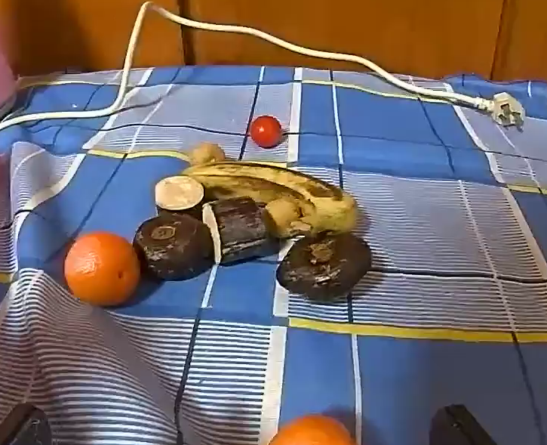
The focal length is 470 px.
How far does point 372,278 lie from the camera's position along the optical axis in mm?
261

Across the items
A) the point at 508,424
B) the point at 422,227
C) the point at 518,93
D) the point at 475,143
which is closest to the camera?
the point at 508,424

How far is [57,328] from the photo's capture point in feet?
0.640

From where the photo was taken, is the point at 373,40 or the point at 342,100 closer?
the point at 342,100

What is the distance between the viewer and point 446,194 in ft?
1.091

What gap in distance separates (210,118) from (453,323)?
0.280 metres

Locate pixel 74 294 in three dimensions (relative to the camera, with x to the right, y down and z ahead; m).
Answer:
(-0.104, 0.036, 0.224)

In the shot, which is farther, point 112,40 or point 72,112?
point 112,40

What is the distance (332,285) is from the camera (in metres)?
0.229

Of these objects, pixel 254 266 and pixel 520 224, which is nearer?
pixel 254 266

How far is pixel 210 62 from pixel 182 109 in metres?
0.158

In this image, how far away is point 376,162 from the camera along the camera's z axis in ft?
1.179

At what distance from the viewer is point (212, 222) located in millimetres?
255

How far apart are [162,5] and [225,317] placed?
42.8 centimetres

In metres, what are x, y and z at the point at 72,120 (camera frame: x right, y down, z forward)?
(-0.194, -0.104, 0.419)

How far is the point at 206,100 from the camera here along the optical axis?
1.463ft

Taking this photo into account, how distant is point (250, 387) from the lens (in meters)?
0.200

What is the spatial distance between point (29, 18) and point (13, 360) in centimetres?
49.9

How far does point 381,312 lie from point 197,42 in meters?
0.432

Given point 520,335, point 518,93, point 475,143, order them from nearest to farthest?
1. point 520,335
2. point 475,143
3. point 518,93

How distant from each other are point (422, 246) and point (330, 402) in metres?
0.132

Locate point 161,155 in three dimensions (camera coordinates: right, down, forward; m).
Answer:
(-0.089, -0.055, 0.361)

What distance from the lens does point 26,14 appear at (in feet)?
1.664
